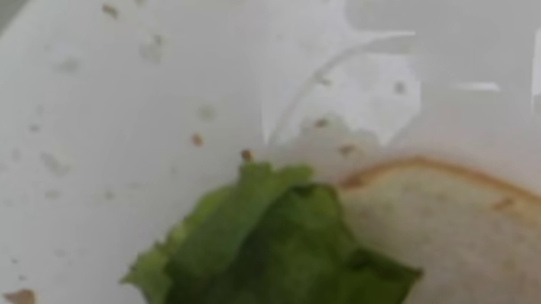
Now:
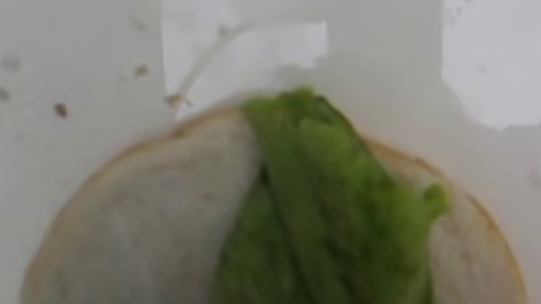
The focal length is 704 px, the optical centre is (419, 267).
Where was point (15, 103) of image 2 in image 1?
[204, 145]
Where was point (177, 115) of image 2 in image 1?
[347, 161]
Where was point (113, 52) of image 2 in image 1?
[296, 103]
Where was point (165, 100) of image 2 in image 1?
[338, 148]
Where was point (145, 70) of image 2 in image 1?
[323, 119]
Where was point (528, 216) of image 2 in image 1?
out of view
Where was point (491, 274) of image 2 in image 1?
out of view
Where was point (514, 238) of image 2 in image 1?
out of view
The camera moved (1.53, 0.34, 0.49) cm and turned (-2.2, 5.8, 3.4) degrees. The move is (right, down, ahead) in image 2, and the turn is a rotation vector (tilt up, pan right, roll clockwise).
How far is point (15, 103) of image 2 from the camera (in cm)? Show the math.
Match in image 1: (204, 145)
Lens distortion: small
With the camera's turn undone = (204, 145) rotated by (2.2, -5.8, -3.4) degrees = (113, 128)
Parallax in x = 113 - 15 = 98 px
Pixels from centre = 113 - 419 = -306 px
Depth = (focal length * move right - pixels from centre * move ahead) / parallax = (704 * 1.53 - (-306) * 0.49) / 98 = (1077.12 - (-149.94)) / 98 = 1227.06 / 98 = 12.5 cm
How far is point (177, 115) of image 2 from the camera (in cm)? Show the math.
Match in image 1: (347, 161)
Lens distortion: small
With the camera's turn undone = (347, 161) rotated by (2.2, -5.8, -3.4) degrees = (266, 138)
Parallax in x = 266 - 177 = 89 px
Pixels from centre = 266 - 419 = -153 px
Depth = (focal length * move right - pixels from centre * move ahead) / parallax = (704 * 1.53 - (-153) * 0.49) / 89 = (1077.12 - (-74.97)) / 89 = 1152.09 / 89 = 12.9 cm
